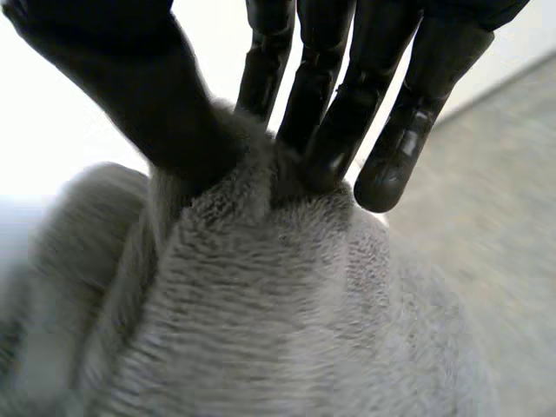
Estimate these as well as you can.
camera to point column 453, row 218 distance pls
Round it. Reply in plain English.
About 27 inches from the camera.

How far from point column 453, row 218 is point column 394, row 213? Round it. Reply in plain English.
Somewhere around 5 inches.

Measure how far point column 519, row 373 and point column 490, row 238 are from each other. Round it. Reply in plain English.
Approximately 9 inches.

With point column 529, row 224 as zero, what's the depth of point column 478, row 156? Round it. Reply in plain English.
Point column 478, row 156 is farther by 4 inches.

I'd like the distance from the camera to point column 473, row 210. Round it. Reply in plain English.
Around 26 inches.

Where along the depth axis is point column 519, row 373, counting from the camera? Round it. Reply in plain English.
The camera is 21 inches from point column 519, row 373.

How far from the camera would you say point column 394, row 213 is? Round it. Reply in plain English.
Point column 394, row 213 sits about 31 inches away.

